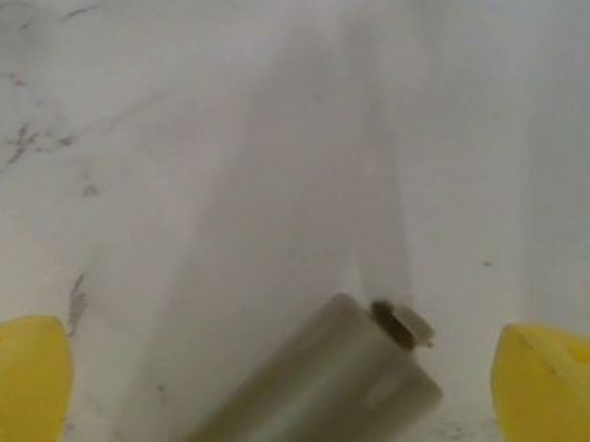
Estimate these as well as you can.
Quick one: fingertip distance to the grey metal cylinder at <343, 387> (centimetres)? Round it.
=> Looks like 1 centimetre.
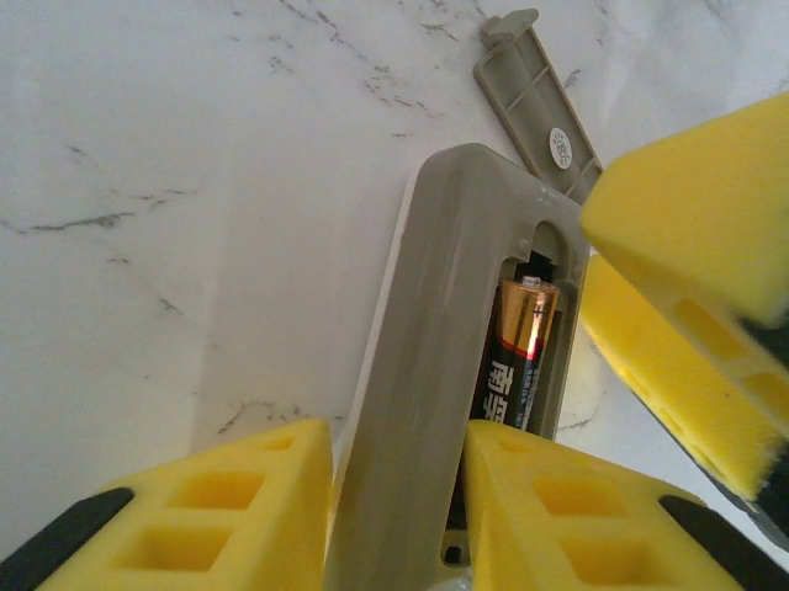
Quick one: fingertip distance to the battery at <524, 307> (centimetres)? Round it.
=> Looks like 4 centimetres.
